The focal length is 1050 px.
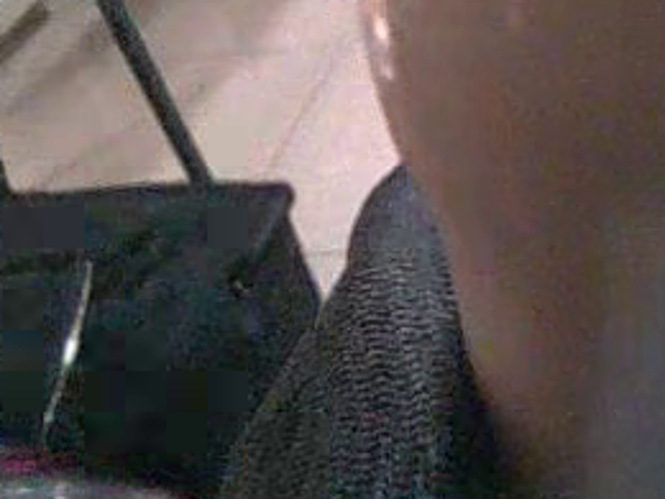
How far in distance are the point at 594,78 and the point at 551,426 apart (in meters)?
0.021

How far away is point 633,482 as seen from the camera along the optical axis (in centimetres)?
6.4

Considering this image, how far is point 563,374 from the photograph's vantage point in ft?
0.198

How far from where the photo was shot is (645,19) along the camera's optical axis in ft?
0.174

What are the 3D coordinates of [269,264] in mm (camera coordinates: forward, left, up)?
(1021, 56, -14)

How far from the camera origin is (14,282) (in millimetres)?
953

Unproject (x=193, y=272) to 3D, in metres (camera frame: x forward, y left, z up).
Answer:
(0.953, 0.117, -0.019)

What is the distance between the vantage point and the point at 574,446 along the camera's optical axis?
0.210 feet

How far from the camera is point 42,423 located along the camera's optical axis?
0.871 metres

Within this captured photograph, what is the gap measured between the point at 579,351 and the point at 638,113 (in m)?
0.014

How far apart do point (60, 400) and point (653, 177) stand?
2.804ft

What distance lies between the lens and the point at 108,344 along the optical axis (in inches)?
35.42

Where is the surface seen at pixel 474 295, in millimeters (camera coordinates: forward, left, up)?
(61, -8, -3)

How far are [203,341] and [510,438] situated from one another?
2.839 feet

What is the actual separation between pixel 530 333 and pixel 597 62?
0.016m

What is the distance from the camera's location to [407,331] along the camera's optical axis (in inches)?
2.77

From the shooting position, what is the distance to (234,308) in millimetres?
952
